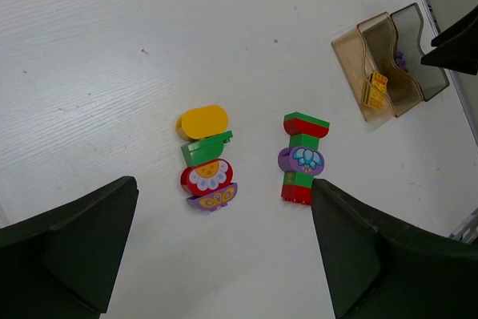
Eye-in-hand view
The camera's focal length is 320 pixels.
Q1. Which side of centre, right or left, is the only one the green brick at <311, 143> is present in?
A1. right

Q2. Measuring the gap starting at the gripper and ending at the red lego brick at <295, 126>, which direction would the ruler point, from the camera's view, right or left?
A2. right

